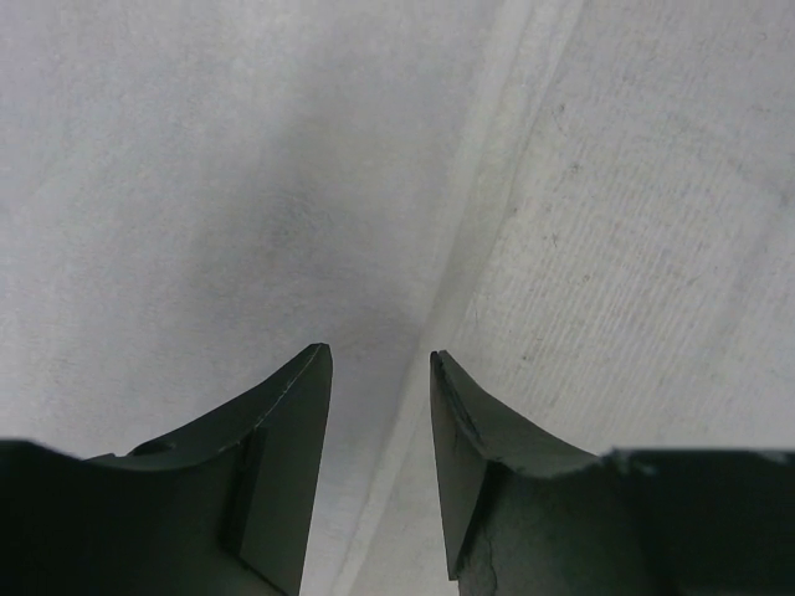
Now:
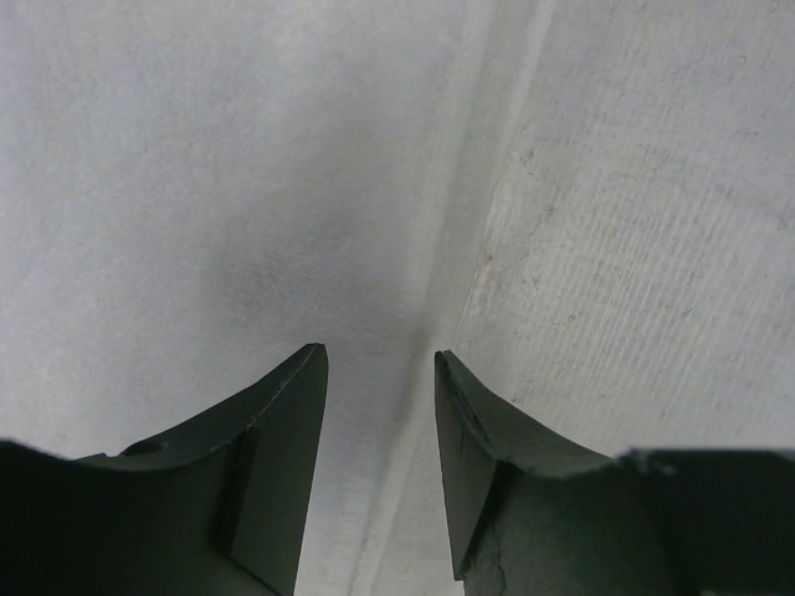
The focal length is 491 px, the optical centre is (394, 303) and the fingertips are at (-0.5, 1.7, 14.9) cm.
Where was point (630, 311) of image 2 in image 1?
[640, 275]
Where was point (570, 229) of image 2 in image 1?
[592, 187]
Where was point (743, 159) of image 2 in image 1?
[755, 134]
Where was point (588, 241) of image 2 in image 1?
[607, 202]
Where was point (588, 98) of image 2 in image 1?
[619, 59]
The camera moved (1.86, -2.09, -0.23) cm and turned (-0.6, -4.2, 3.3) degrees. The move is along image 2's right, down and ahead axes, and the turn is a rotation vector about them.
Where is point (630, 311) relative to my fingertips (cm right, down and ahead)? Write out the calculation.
In image 1: (640, 275)
Lens distortion: small
With the camera's turn undone = (640, 275) rotated by (0.6, 4.2, -3.3) degrees = (685, 253)
Parallax in y = 253 - 311 = -58 px
Pixels from centre = 253 - 303 = -50 px
Depth = (focal length · move down - pixels from centre · move ahead) / parallax = (491 · (-2.09) - (-50) · (-0.23)) / (-58) = (-1026.19 - 11.5) / (-58) = -1037.69 / (-58) = 17.9 cm
Right of the camera = (x - centre x) · depth / focal length = (630 - 394) · 17.9 / 491 = 8.6 cm
Down from the camera = (y - centre y) · depth / focal length = (311 - 303) · 17.9 / 491 = 0.3 cm
From the fingertips = (right, down, depth) - fingertips = (8.6, 0.3, 17.9) - (-0.5, 1.7, 14.9) = (9.1, -1.4, 3.0) cm
Between the fingers? no
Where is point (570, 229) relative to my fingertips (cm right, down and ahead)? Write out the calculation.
In image 1: (592, 187)
Lens distortion: small
With the camera's turn undone = (592, 187) rotated by (0.6, 4.2, -3.3) degrees = (628, 165)
Parallax in y = 165 - 229 = -64 px
Pixels from centre = 165 - 303 = -138 px
Depth = (focal length · move down - pixels from centre · move ahead) / parallax = (491 · (-2.09) - (-138) · (-0.23)) / (-64) = (-1026.19 - 31.74) / (-64) = -1057.93 / (-64) = 16.5 cm
Right of the camera = (x - centre x) · depth / focal length = (570 - 394) · 16.5 / 491 = 5.9 cm
Down from the camera = (y - centre y) · depth / focal length = (229 - 303) · 16.5 / 491 = -2.5 cm
From the fingertips = (right, down, depth) - fingertips = (5.9, -2.5, 16.5) - (-0.5, 1.7, 14.9) = (6.4, -4.2, 1.6) cm
Between the fingers? no
